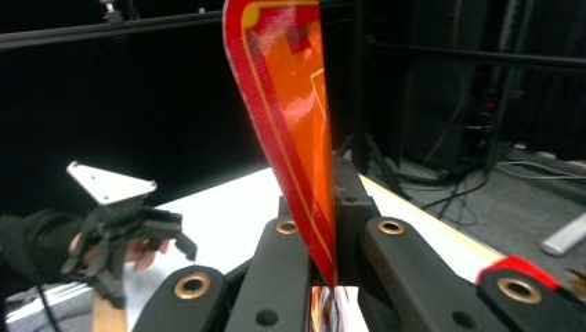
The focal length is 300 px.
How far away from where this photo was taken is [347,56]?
1.559 metres

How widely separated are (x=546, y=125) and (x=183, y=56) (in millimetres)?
2077

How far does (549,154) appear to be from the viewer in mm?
1852

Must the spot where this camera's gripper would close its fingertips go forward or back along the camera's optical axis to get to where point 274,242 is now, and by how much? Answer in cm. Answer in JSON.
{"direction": "back", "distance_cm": 4.5}

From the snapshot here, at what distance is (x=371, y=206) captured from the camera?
0.078 meters

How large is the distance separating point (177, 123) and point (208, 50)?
307mm

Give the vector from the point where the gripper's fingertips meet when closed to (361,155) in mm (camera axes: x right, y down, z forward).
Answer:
(402, -65, 1674)

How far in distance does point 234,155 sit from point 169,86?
40.4 centimetres

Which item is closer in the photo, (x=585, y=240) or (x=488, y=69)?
(x=585, y=240)

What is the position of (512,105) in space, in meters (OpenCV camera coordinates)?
(1.041, -0.282, 1.411)

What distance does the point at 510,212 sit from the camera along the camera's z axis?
1.486m

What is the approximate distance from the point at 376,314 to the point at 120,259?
14.48 inches

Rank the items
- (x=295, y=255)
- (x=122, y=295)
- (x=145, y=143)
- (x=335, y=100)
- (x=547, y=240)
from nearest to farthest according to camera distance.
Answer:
1. (x=295, y=255)
2. (x=122, y=295)
3. (x=145, y=143)
4. (x=547, y=240)
5. (x=335, y=100)

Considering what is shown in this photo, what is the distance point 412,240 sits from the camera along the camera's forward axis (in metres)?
0.067

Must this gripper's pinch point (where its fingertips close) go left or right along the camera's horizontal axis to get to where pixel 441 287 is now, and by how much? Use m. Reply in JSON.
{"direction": "right", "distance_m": 0.018}

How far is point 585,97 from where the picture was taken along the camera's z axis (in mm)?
1621

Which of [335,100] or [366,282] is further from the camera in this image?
[335,100]

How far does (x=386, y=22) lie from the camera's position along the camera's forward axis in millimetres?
1443

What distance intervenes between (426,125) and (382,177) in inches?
15.99

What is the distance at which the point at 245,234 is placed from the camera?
1.849 ft

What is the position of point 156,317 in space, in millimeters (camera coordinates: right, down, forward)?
(-22, 25, 48)

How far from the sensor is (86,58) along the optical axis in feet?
3.134

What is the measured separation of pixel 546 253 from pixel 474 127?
70.0cm

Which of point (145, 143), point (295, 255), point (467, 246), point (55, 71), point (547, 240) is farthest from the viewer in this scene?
point (547, 240)

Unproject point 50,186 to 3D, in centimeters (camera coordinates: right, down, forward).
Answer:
(-81.9, 7.0, 101.0)

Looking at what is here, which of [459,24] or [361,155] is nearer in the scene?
[459,24]

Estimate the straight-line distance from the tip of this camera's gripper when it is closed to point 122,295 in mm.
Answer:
287
